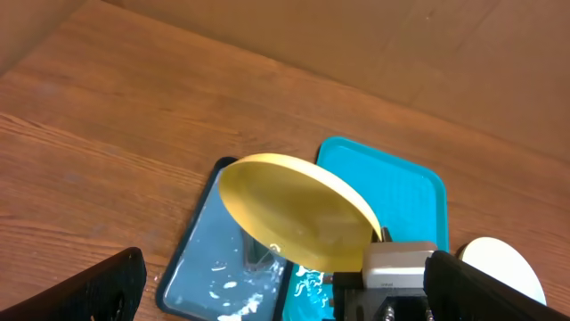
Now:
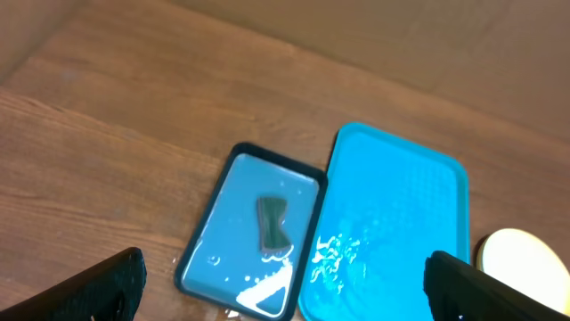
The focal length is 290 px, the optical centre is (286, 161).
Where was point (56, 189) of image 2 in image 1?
[32, 207]
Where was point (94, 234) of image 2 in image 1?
[72, 253]
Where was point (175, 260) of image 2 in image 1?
[156, 278]
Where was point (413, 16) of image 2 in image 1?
[390, 34]
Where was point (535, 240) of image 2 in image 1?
[509, 247]
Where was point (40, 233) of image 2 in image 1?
[13, 253]
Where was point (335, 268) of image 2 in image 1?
[319, 282]
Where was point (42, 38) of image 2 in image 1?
[20, 53]
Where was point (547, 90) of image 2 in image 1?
[515, 104]
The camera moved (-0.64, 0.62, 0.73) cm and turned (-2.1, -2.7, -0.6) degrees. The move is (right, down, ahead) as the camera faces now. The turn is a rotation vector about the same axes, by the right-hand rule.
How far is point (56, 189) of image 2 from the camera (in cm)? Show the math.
In image 1: (32, 207)
Lens distortion: small
Corrected for the turn = (32, 207) rotated by (2.1, 2.7, 0.6) degrees = (56, 192)
Shift in y = 192 - 189 = 3 px, too small to triangulate
Estimated depth ≈ 46.9 cm
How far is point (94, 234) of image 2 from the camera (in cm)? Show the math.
In image 1: (72, 253)
Lens distortion: small
Corrected for the turn = (72, 253) rotated by (2.1, 2.7, 0.6) degrees = (94, 237)
Shift in y = 237 - 234 = 3 px, too small to triangulate
Estimated depth ≈ 45.2 cm
